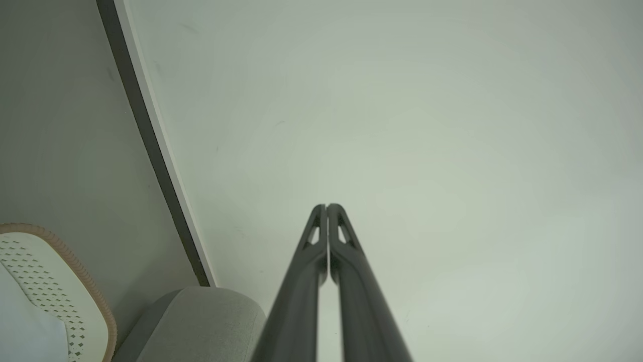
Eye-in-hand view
* **farther one between the basket at column 55, row 281 and point column 554, row 118:** point column 554, row 118
* **lens-to-point column 474, row 264 distance:** 850 millimetres
* **deeper of point column 527, row 329 and point column 421, row 40:** point column 527, row 329
* **the basket at column 55, row 281 / point column 474, row 264 distance:** 1075 millimetres
* **lens-to-point column 98, row 131 distance:** 521 millimetres
* **measured distance point column 554, row 118 to point column 421, row 40:** 394 millimetres
* **less depth (point column 544, row 77 vs point column 156, row 197):** point column 544, row 77
